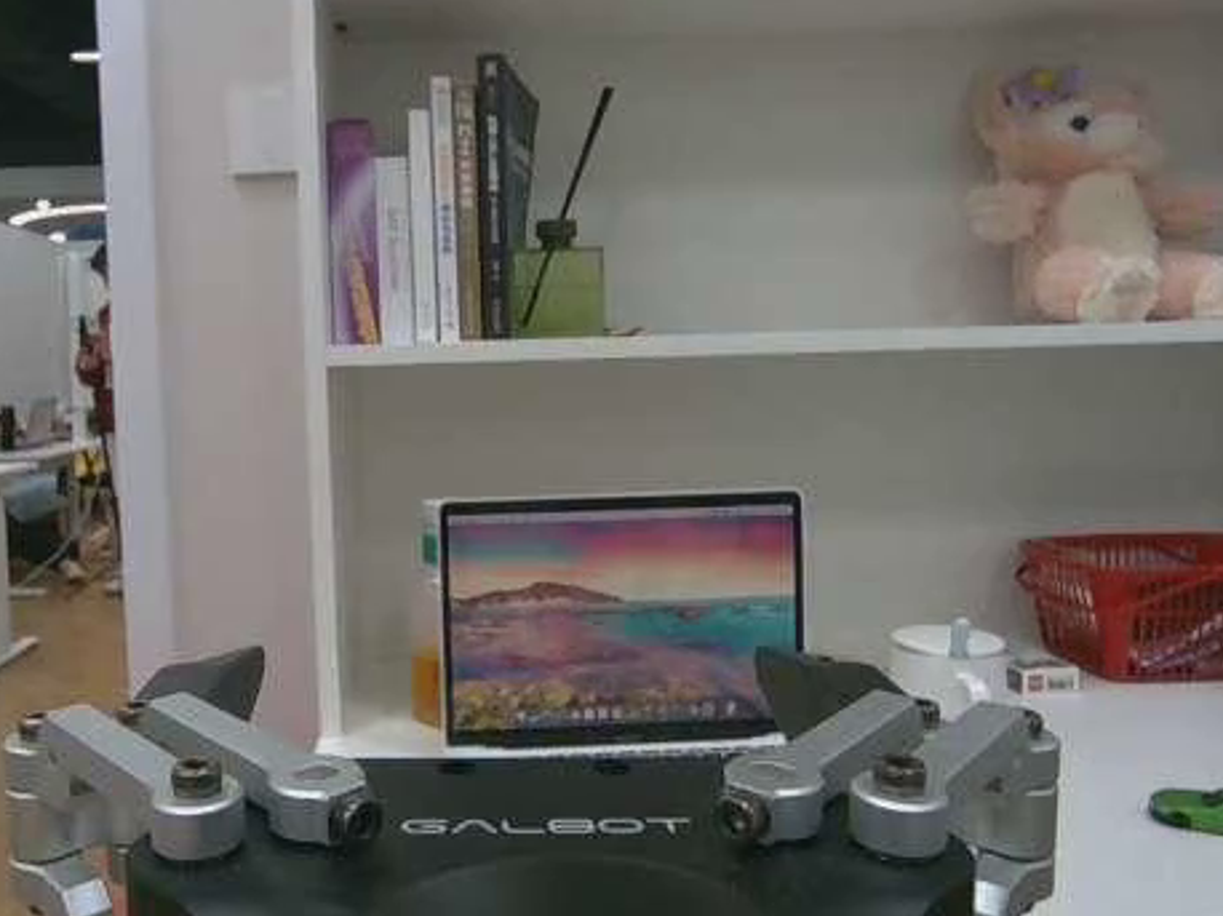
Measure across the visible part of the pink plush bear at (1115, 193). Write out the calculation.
True size ≈ 24.4 cm
Edges: (967, 199), (1216, 190)
Size in pixels = √((1216 − 967)² + (199 − 190)²) = 249 px
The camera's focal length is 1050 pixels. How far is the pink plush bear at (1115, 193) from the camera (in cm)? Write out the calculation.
Depth = focal length × true size ÷ size in pixels = 1050 × 24.4 ÷ 249 = 102.9 cm
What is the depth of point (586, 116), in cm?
113.8
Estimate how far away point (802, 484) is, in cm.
116.4
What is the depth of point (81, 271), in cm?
573.5
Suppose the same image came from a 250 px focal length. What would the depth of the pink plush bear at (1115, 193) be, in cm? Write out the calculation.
Depth = focal length × true size ÷ size in pixels = 250 × 24.4 ÷ 249 = 24.5 cm
